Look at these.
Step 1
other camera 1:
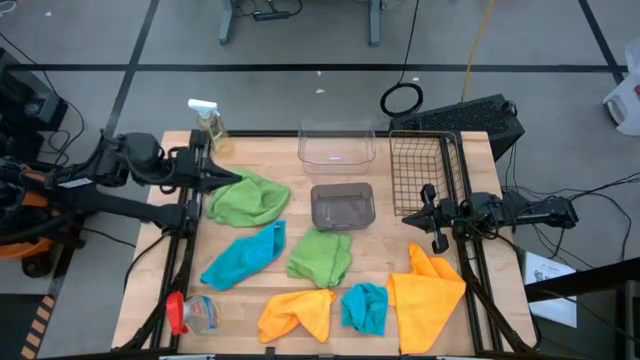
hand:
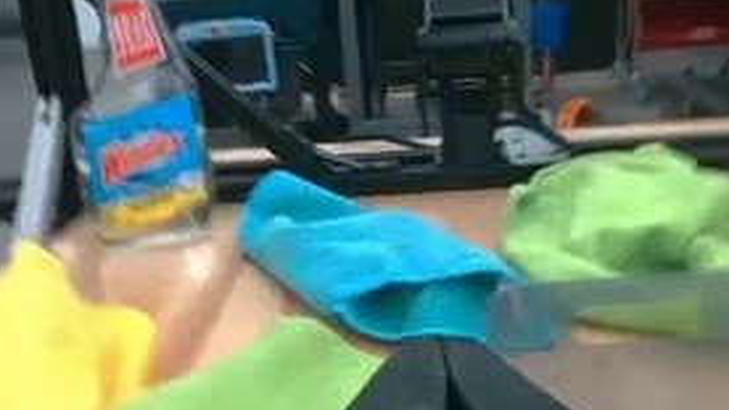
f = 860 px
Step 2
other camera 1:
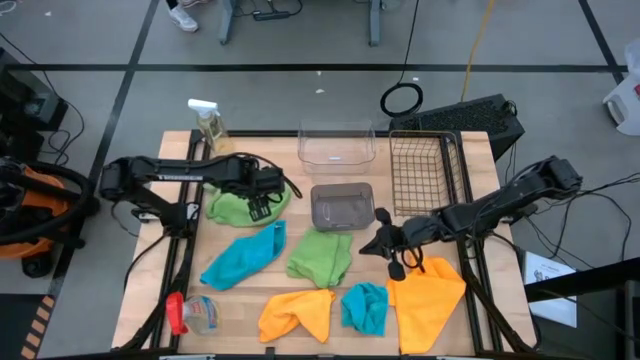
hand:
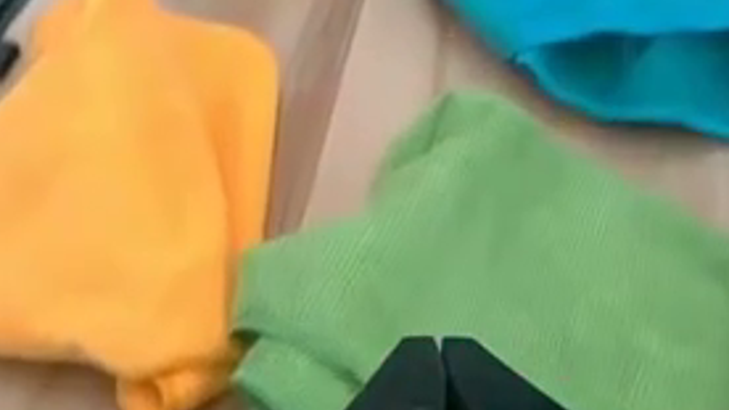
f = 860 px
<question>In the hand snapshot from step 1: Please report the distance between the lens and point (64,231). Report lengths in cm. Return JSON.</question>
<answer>{"answer_cm": 73.5}</answer>
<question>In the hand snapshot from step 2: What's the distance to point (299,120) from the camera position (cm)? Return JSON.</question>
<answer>{"answer_cm": 38.0}</answer>
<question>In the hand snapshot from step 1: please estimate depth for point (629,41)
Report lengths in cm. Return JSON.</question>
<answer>{"answer_cm": 391.8}</answer>
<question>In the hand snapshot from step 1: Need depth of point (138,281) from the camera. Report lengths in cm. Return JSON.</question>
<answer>{"answer_cm": 62.0}</answer>
